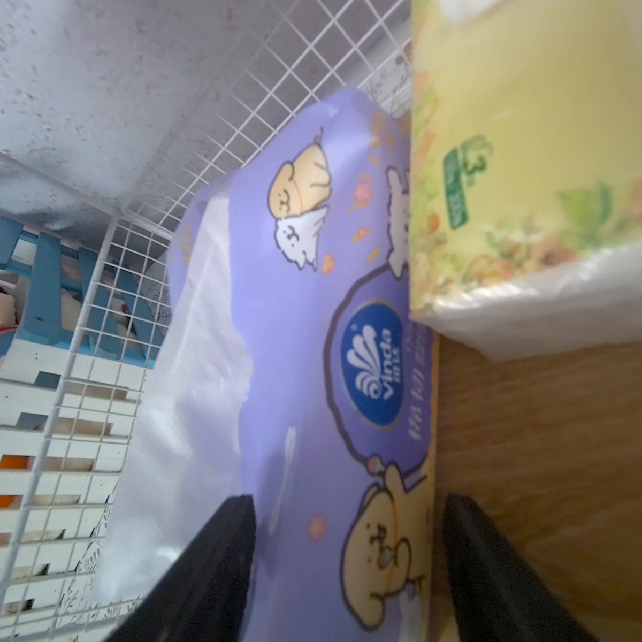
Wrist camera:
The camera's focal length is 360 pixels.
If you widened the canvas to add room next to the purple pack at pixel (336, 420) on the side away from the yellow-orange tissue pack at pixel (639, 190), which edge would you extend, right or left? Answer: left
Should I tell a person facing the camera to turn to their right from the yellow-orange tissue pack at pixel (639, 190) to find the purple pack at pixel (336, 420)? Answer: yes
Suppose a depth-based mist overlay is applied to the picture. Which of the purple pack at pixel (336, 420) or the yellow-orange tissue pack at pixel (639, 190) would be hidden less by the mist? Answer: the yellow-orange tissue pack
If pixel size alone were used to judge real size, would that method overestimate or underestimate the purple pack at pixel (336, 420) relative to the yellow-orange tissue pack at pixel (639, 190)? Answer: underestimate
